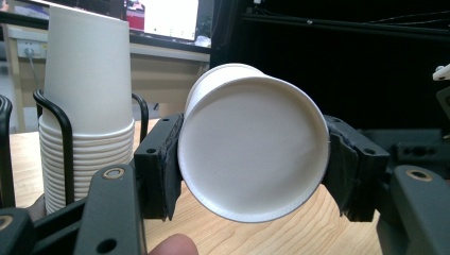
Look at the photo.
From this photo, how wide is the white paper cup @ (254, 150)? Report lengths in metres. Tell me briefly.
The white paper cup @ (254, 150) measures 0.059 m across.
